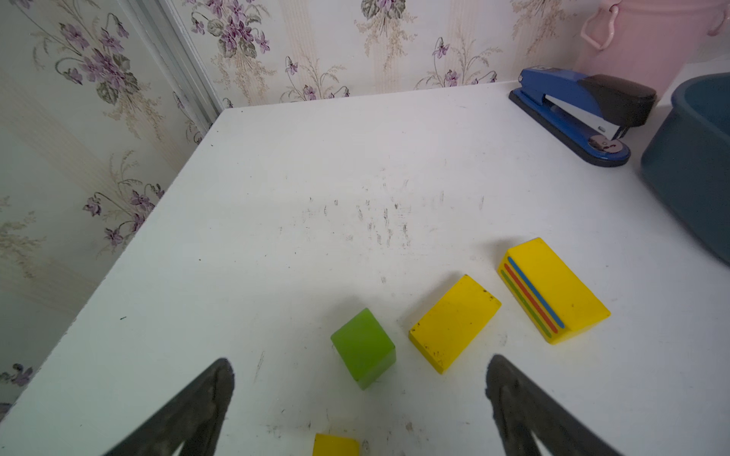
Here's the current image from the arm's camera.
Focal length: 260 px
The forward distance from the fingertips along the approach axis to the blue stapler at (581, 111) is 22.4 centimeters.
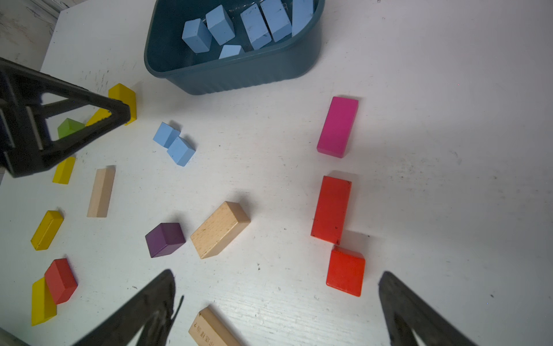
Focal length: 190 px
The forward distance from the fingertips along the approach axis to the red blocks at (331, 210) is 9.8 centimeters.
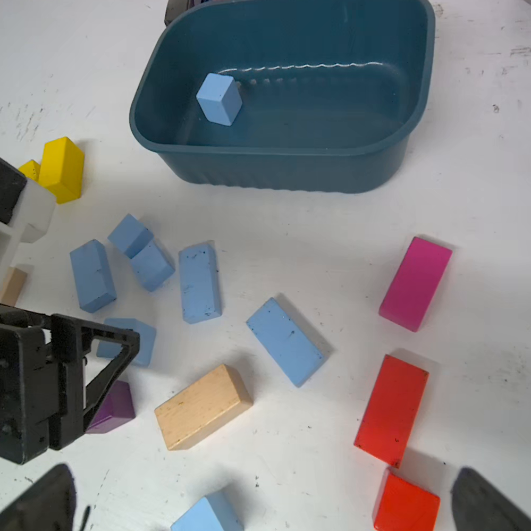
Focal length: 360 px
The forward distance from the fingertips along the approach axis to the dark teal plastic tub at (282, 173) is 23.5 centimeters.
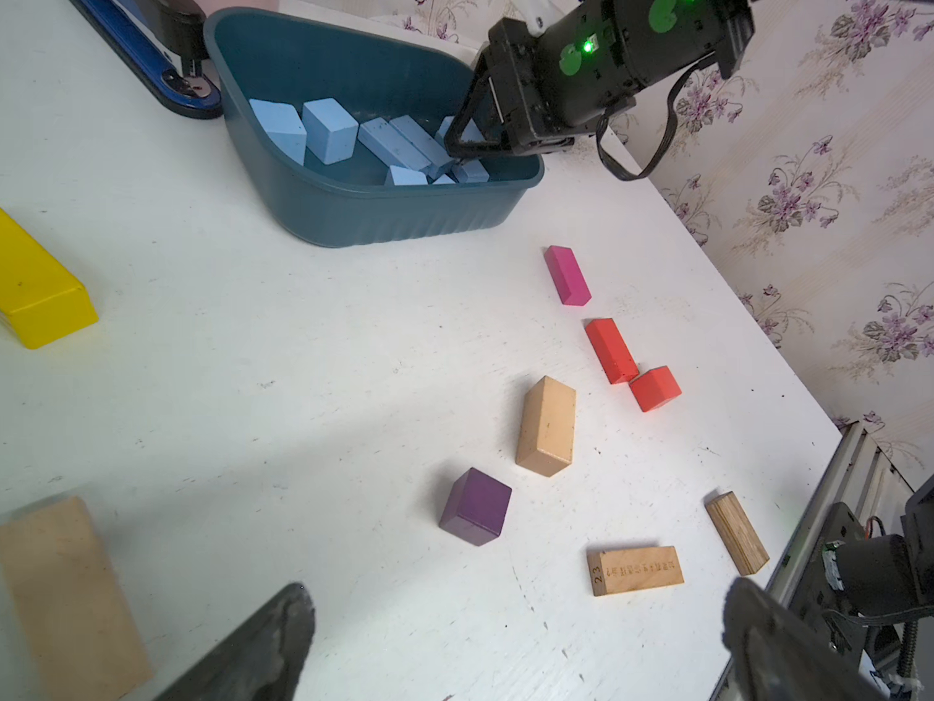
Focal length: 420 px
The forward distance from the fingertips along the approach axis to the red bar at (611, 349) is 29.4 centimeters.
